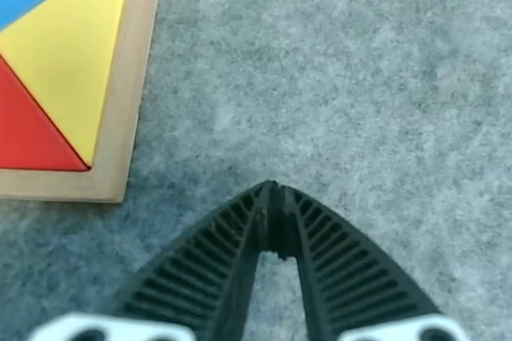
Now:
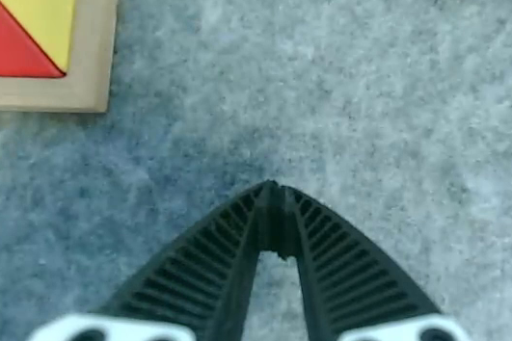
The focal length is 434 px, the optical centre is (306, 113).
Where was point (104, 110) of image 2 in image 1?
[121, 200]
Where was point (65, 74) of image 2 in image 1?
[89, 168]
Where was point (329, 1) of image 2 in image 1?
[326, 104]
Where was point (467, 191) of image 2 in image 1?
[455, 280]
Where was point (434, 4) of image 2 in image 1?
[418, 107]
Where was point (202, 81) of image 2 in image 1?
[211, 175]
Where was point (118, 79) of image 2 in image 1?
[136, 172]
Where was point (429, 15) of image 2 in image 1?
[414, 117]
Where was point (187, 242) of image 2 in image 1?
on the gripper
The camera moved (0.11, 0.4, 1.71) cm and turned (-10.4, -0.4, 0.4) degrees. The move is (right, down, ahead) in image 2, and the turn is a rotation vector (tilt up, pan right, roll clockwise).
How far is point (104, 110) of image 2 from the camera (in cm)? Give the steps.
Match in image 1: (121, 200)
Lens distortion: small
With the camera's turn undone = (121, 200) rotated by (10.4, 0.4, -0.4) degrees = (128, 121)
Parallax in x = 128 - 104 = 24 px
Pixels from centre = 128 - 306 = -178 px
Depth = (focal length * move right - pixels from centre * move ahead) / parallax = (434 * 0.11 - (-178) * 1.71) / 24 = (47.74 - (-304.38)) / 24 = 352.12 / 24 = 14.7 cm
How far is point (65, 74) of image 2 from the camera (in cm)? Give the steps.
Match in image 1: (89, 168)
Lens distortion: small
With the camera's turn undone = (89, 168) rotated by (10.4, 0.4, -0.4) degrees = (94, 90)
Parallax in x = 94 - 65 = 29 px
Pixels from centre = 94 - 306 = -212 px
Depth = (focal length * move right - pixels from centre * move ahead) / parallax = (434 * 0.11 - (-212) * 1.71) / 29 = (47.74 - (-362.52)) / 29 = 410.26 / 29 = 14.1 cm
